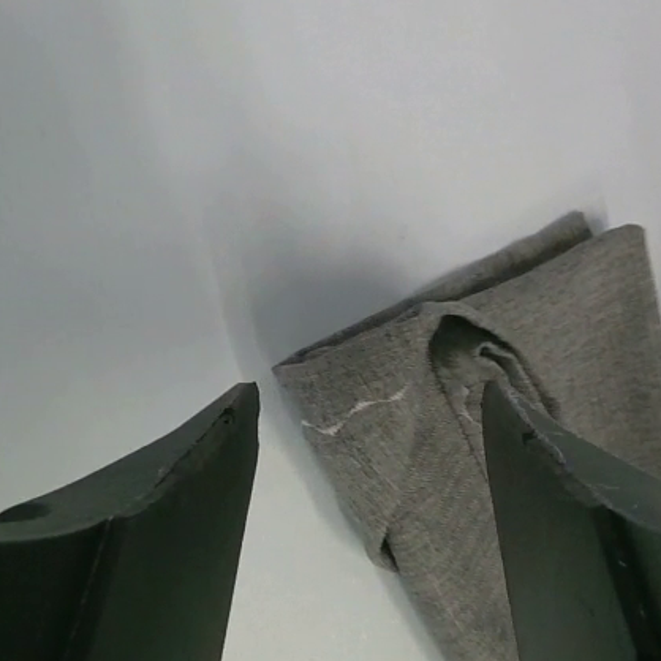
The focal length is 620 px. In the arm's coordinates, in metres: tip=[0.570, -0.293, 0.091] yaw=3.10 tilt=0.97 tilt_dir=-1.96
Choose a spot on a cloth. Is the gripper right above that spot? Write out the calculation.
Cloth: pixel (552, 318)
Spot straight below the gripper: (293, 381)
Error right in the image ≈ 0.108 m
Error up in the image ≈ 0.021 m
Image right, in the arm's axes = (cos(yaw), sin(yaw)) = (cos(3.10), sin(3.10)) = (-0.999, 0.042)
Image up, in the arm's axes = (-sin(yaw), cos(yaw)) = (-0.042, -0.999)
Move = error right × image right + error up × image up = 0.108 × (-0.999, 0.042) + 0.021 × (-0.042, -0.999) = (-0.109, -0.016) m
New position = tip + move = (0.570, -0.293) + (-0.109, -0.016) = (0.461, -0.309) m
Distance to move = √((-0.109)² + (-0.016)²) = 0.110 m
Lined up (within 0.02 m)? 0.110 ≥ 0.02, so no
